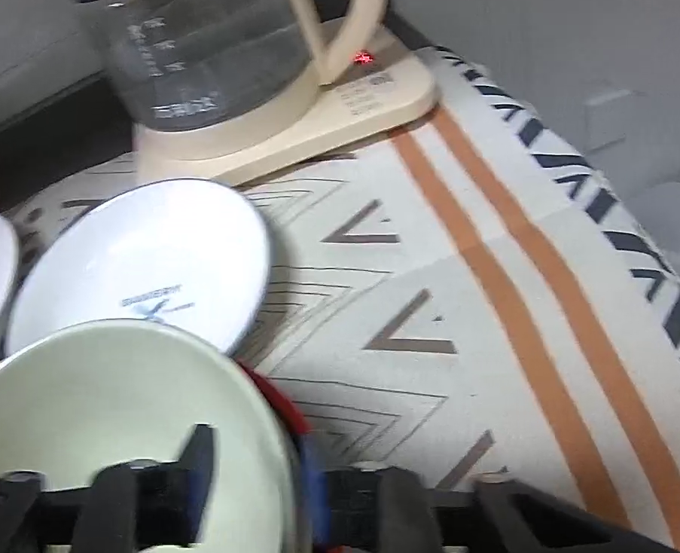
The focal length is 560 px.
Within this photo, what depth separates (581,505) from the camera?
220 mm

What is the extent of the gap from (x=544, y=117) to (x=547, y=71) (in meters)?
0.073

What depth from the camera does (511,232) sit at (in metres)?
0.315

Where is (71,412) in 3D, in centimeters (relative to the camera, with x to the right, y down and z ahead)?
(-9.9, 5.1, 18.9)

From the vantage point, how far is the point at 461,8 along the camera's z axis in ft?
1.848

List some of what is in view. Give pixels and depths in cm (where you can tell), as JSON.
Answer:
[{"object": "green bowl", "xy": [107, 411], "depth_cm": 19.1}, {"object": "glass electric kettle", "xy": [197, 19]}]

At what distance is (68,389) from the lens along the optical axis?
186mm

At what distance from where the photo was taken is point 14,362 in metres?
0.176

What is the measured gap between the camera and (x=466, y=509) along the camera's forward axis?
86 mm

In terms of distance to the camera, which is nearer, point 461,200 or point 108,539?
point 108,539

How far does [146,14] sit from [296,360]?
0.708 ft

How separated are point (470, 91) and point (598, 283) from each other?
0.189 meters

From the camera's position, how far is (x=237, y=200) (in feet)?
1.092

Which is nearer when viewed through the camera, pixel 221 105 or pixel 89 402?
pixel 89 402

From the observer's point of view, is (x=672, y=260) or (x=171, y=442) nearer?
(x=171, y=442)

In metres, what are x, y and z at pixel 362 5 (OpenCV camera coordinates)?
(0.020, -0.180, 0.344)

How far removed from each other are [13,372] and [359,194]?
0.244 metres

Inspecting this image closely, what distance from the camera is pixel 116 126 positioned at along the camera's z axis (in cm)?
47.3
